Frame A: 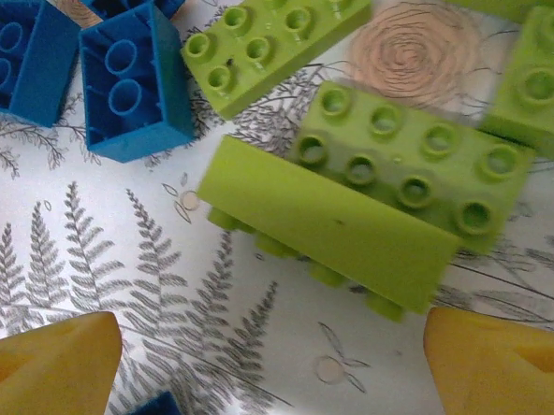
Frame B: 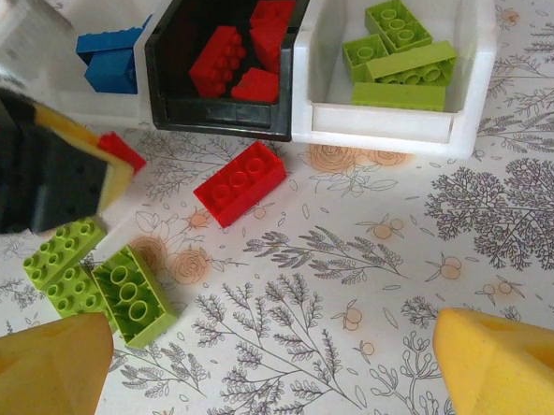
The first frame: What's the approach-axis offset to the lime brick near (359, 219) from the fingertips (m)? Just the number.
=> 0.007
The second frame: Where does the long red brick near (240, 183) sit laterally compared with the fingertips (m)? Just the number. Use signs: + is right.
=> -0.020
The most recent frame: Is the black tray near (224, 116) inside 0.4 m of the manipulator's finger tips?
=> Yes
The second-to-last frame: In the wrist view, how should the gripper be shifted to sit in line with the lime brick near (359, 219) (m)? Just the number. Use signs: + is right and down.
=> (0.021, -0.028)
